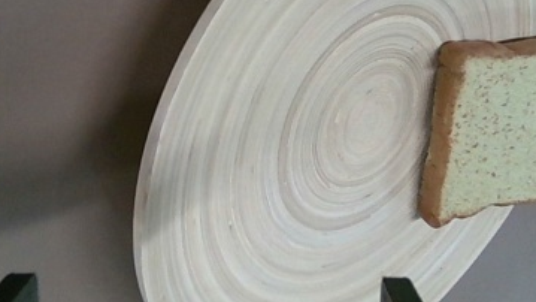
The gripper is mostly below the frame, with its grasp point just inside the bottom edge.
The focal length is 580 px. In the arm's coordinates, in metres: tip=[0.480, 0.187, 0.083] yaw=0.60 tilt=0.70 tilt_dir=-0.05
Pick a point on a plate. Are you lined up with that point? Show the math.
Plate: at (362, 138)
Spot straight below the gripper: (133, 189)
Gap right in the image ≈ 0.140 m
Gap up in the image ≈ -0.050 m, after correcting for the viewing angle (in raw pixels, the point is above the landing spot)
Image right, in the arm's axes = (cos(yaw), sin(yaw)) = (cos(0.60), sin(0.60)) = (0.825, 0.565)
Image up, in the arm's axes = (-sin(yaw), cos(yaw)) = (-0.565, 0.825)
Move = gap right · image right + gap up · image up = 0.140 · (0.825, 0.565) + (-0.050) · (-0.565, 0.825) = (0.144, 0.038) m
New position = tip + move = (0.480, 0.187) + (0.144, 0.038) = (0.624, 0.225) m
Length of the move = √(0.144² + 0.038²) = 0.149 m
Lined up (within 0.02 m)? 0.149 ≥ 0.02, so no
